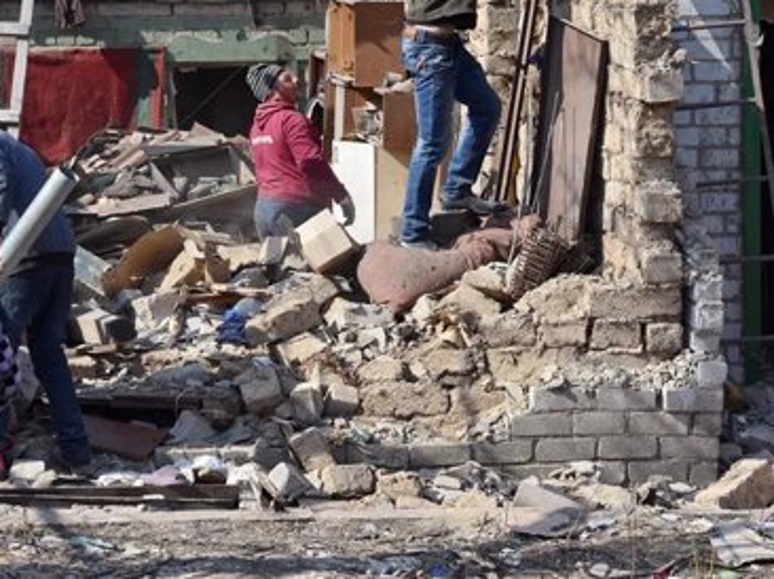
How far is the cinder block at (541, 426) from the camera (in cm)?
978.9
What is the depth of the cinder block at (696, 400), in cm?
981.2
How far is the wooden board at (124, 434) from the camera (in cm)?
958.6
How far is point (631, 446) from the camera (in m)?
9.81
